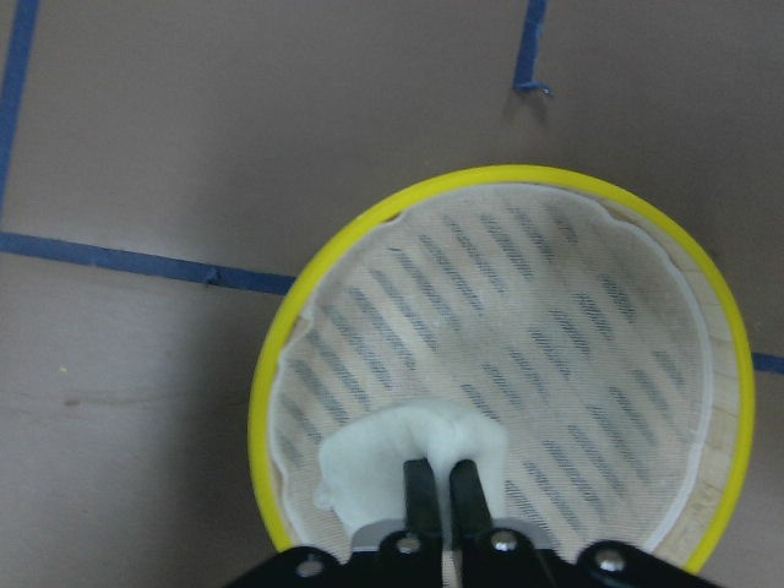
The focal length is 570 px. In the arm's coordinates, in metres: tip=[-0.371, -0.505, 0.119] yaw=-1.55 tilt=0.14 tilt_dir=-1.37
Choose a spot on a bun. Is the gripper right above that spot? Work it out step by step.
Bun: at (366, 471)
Where the gripper would land: (396, 411)
Gap right in the image ≈ -0.019 m
Gap up in the image ≈ 0.003 m
Image right, in the arm's axes = (cos(yaw), sin(yaw)) = (cos(-1.55), sin(-1.55)) = (0.021, -1.000)
Image up, in the arm's axes = (-sin(yaw), cos(yaw)) = (1.000, 0.021)
Move = gap right × image right + gap up × image up = -0.019 × (0.021, -1.000) + 0.003 × (1.000, 0.021) = (0.003, 0.019) m
Target = tip + move = (-0.371, -0.505) + (0.003, 0.019) = (-0.368, -0.486) m
Distance to move = √(0.003² + 0.019²) = 0.019 m
Lined up (within 0.02 m)? 0.019 < 0.02, so yes
